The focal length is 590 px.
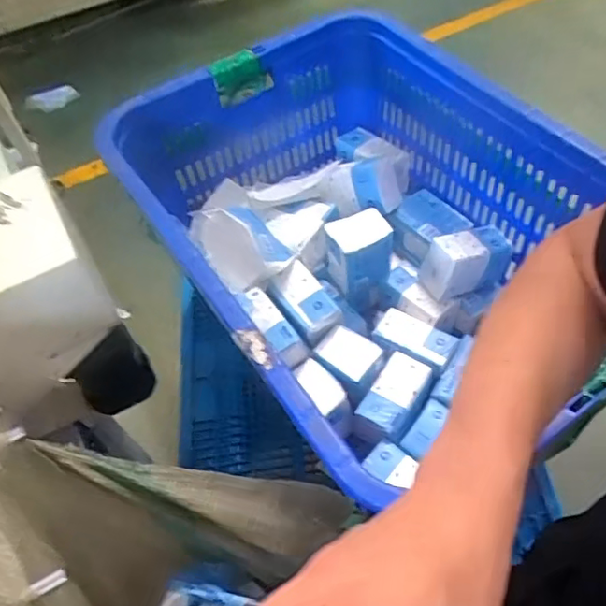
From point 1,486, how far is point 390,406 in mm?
487

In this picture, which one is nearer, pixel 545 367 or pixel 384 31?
pixel 545 367

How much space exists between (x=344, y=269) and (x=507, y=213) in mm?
263

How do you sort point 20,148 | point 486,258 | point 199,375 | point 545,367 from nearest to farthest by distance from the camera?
point 545,367 < point 486,258 < point 199,375 < point 20,148

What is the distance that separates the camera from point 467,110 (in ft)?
2.800

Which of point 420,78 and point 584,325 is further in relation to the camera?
point 420,78

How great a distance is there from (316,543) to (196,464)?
0.352 meters

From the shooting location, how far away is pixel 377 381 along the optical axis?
84.3cm

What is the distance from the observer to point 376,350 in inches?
32.82

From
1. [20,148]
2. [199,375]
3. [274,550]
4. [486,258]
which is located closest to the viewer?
[274,550]

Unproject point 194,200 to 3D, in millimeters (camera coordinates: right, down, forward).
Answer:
(-174, -168, 985)

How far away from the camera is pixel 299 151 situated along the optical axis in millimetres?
1042

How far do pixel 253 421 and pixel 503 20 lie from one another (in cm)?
236.1

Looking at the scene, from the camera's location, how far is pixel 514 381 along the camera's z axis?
0.305 metres

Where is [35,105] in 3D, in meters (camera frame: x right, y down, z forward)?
(-1.001, -0.748, 2.322)

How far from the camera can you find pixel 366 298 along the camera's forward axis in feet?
3.063

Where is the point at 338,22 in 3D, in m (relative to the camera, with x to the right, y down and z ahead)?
(0.061, -0.446, 0.940)

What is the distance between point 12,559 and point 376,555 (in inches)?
12.54

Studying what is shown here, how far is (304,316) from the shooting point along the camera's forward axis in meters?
0.850

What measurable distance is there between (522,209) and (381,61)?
0.358 metres

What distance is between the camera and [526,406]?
29.6 cm

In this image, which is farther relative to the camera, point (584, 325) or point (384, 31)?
point (384, 31)

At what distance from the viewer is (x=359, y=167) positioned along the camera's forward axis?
37.05 inches
